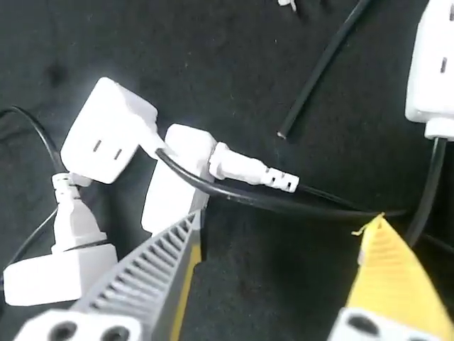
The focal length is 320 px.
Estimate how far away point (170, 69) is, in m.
0.19
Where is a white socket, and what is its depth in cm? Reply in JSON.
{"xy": [107, 131], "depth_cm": 15.7}
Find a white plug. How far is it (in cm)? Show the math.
Location: (248, 171)
Endpoints: (211, 156), (289, 192)
Apparent size = sqrt((289 - 211)^2 + (192 - 156)^2) = 86 px
Actual size: about 4.0 cm
Distance from the camera = focal length * actual size / apparent size = 320 * 4.0 / 86 = 14.9 cm
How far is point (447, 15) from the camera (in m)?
0.13
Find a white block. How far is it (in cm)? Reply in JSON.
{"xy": [174, 181], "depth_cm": 14.1}
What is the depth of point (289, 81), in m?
0.17
